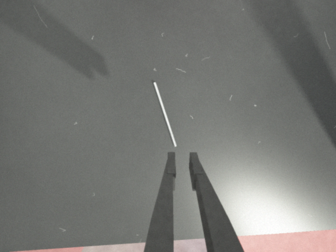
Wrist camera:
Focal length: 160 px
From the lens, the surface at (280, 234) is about 114.8 cm away.
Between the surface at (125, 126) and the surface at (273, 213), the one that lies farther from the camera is the surface at (273, 213).
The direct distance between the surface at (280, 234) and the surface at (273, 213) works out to 126.7 cm.
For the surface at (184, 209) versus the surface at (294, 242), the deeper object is the surface at (294, 242).
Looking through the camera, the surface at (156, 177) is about 21.7 cm away.
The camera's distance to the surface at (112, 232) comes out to 22.0 cm.
